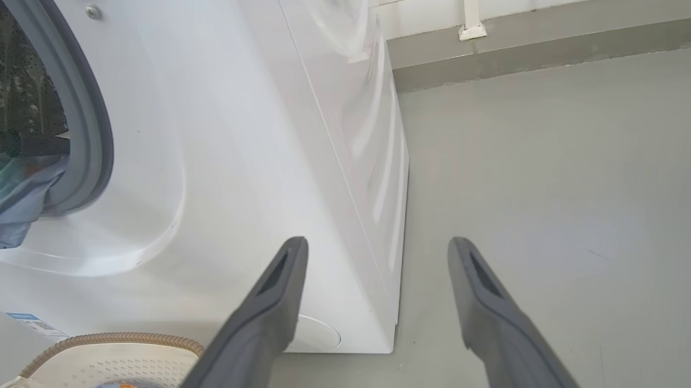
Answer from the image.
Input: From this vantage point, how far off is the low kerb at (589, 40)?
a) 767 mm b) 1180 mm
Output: a) 767 mm
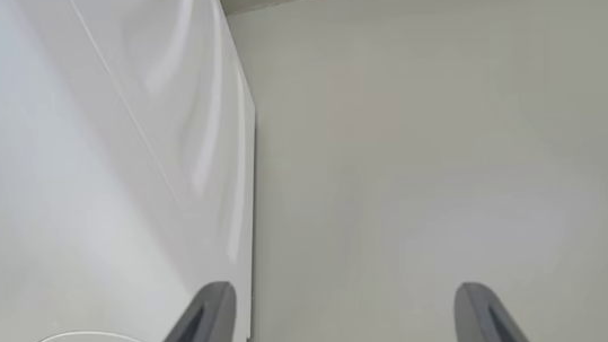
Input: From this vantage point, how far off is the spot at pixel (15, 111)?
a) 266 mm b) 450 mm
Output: a) 266 mm
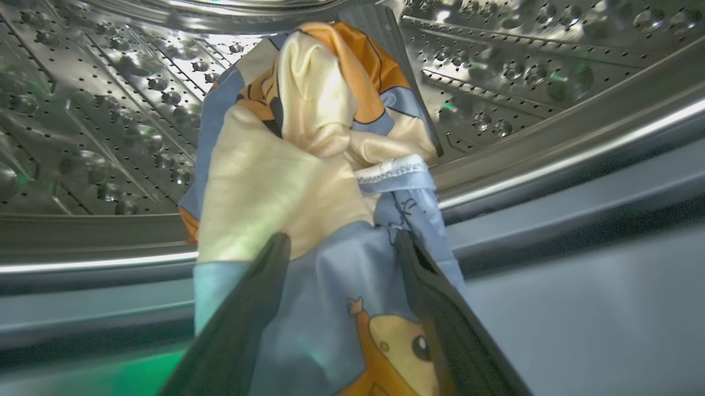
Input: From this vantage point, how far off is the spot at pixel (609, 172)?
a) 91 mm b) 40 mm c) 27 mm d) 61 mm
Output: a) 91 mm
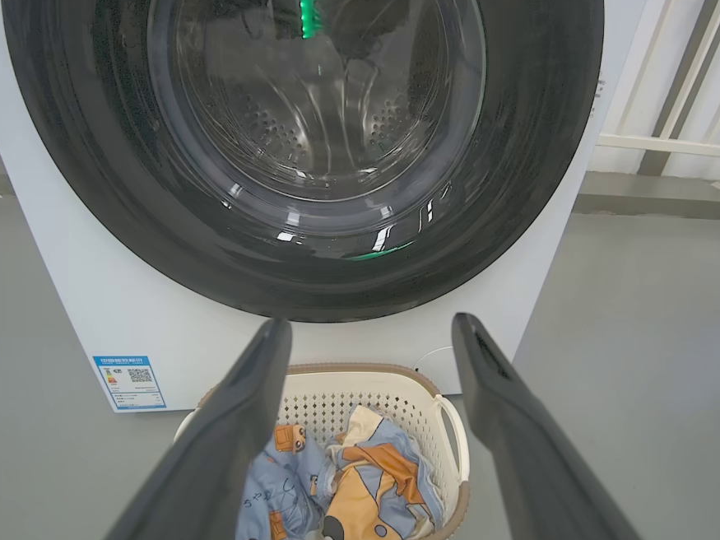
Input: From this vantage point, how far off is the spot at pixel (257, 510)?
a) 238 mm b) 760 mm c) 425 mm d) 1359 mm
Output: c) 425 mm
